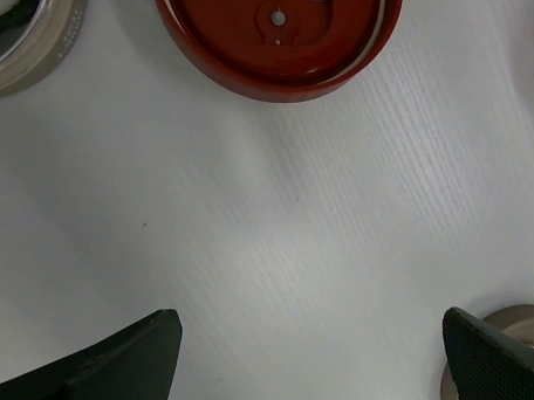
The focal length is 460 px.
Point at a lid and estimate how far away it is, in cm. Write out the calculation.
Pixel: (279, 32)
Opposite edges: (186, 32), (377, 32)
Size in pixels = 377 - 186 = 191 px
True size: about 9.1 cm
Depth = focal length * true size / size in pixels = 460 * 9.1 / 191 = 21.9 cm
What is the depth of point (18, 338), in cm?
25.1
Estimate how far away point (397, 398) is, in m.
0.323
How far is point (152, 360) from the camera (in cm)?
12.5
